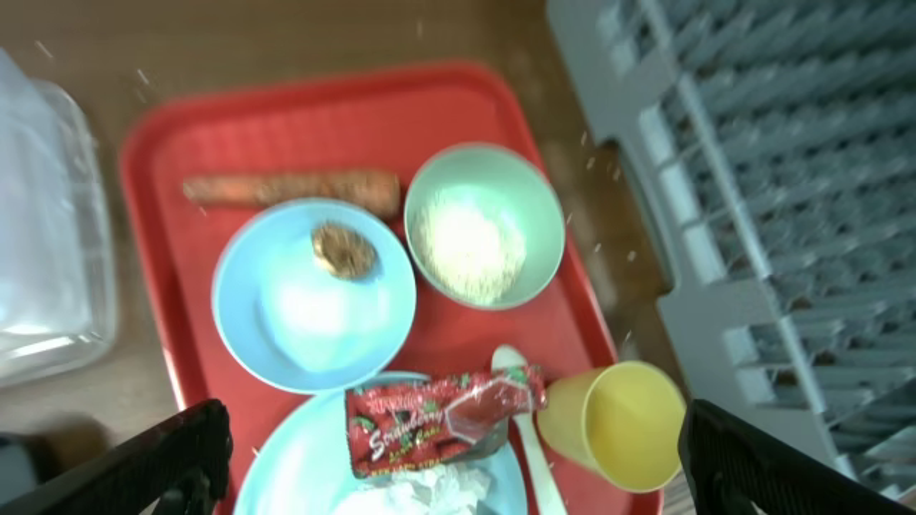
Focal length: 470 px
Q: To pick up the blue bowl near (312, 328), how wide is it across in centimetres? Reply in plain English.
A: About 12.0 centimeters.
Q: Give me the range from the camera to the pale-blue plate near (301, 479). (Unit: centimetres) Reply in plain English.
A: I'd say 29.8 centimeters.
